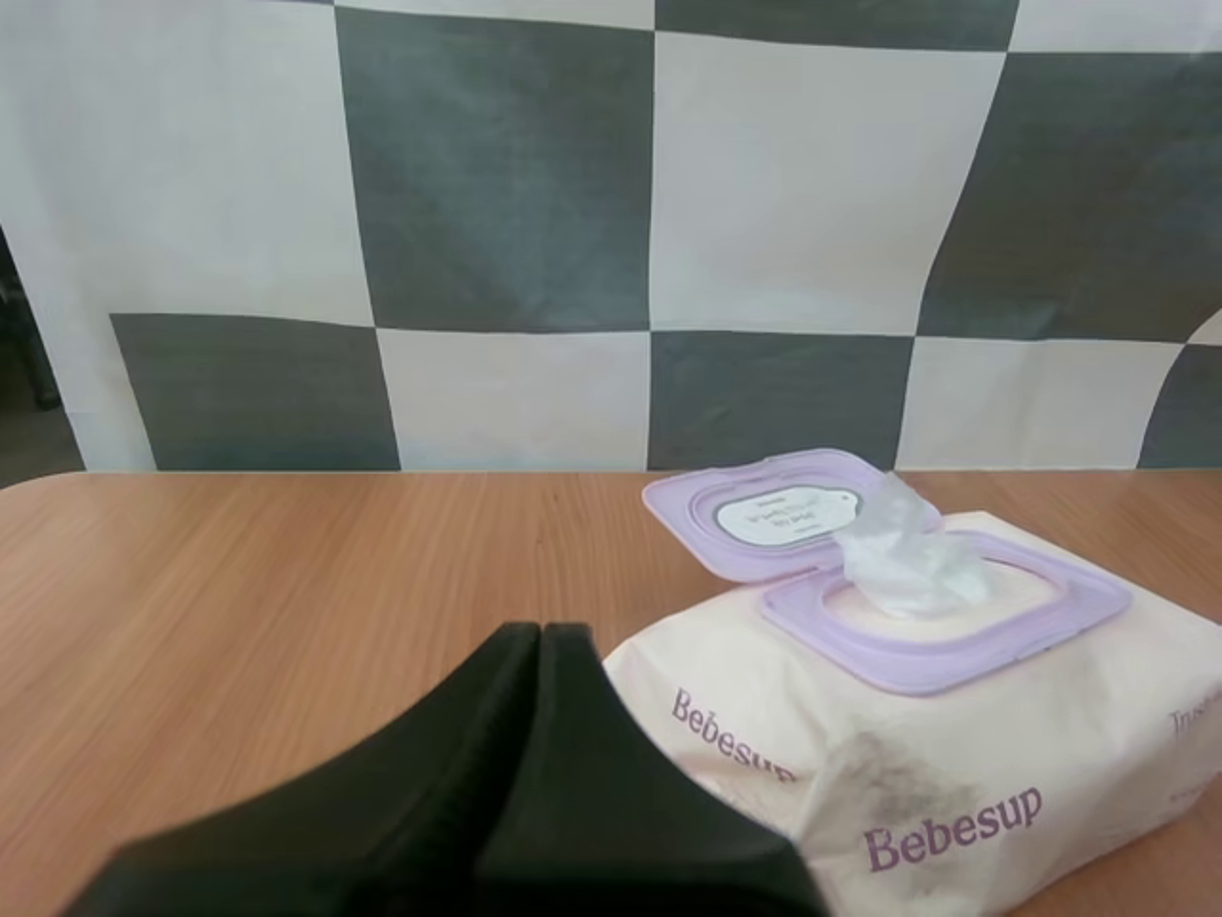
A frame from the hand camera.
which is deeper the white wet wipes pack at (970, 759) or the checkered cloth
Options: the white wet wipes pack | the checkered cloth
the checkered cloth

